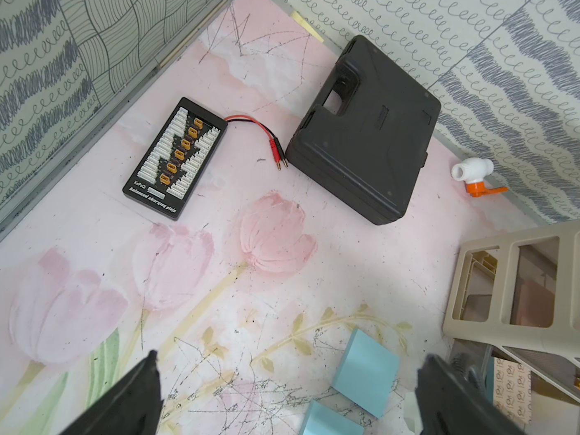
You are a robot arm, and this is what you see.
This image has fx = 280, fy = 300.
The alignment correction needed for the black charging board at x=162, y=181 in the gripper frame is 15.5 cm to the left and 3.0 cm down.
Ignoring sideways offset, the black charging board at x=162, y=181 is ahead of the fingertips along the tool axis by 25.6 cm.
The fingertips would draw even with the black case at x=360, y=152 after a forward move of 31.8 cm.
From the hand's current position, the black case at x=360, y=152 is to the right.
